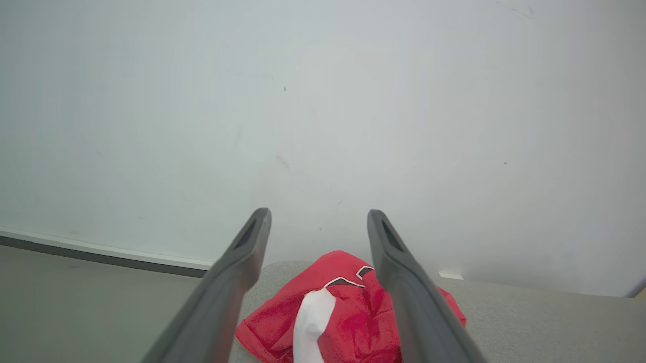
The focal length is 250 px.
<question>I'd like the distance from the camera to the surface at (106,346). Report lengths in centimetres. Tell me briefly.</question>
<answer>Maybe 55.1 cm.</answer>
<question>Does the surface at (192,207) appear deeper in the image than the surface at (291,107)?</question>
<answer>Yes.</answer>
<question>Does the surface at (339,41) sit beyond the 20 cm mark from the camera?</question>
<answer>Yes.</answer>
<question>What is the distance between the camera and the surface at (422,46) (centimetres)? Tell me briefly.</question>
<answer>Somewhere near 40.0 cm.</answer>
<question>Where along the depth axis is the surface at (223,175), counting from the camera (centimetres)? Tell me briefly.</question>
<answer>Maybe 51.4 cm.</answer>
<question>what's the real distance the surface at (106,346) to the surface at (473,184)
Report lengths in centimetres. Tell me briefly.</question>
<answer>approx 89.1 cm</answer>
